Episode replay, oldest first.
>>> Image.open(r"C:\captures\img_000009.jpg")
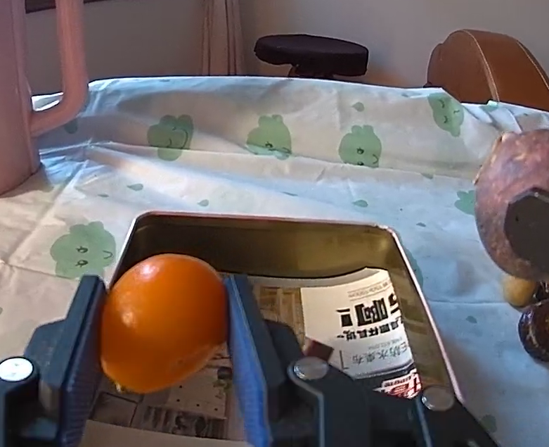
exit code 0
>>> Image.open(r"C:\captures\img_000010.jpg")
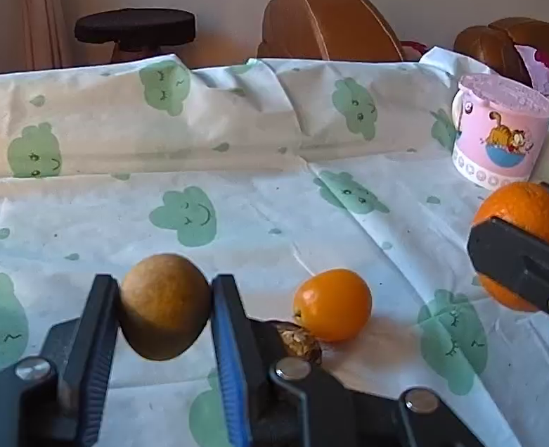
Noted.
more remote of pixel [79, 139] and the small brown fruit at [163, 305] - pixel [79, 139]
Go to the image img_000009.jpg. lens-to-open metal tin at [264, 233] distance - 247 mm
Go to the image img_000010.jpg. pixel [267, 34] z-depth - 1900 mm
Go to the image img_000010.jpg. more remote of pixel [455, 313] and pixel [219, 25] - pixel [219, 25]
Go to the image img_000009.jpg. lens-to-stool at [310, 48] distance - 1983 mm
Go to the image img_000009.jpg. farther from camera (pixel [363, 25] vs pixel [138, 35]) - pixel [363, 25]
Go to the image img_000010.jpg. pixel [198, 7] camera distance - 2167 mm
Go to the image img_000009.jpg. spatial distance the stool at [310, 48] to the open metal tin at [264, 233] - 1940 mm
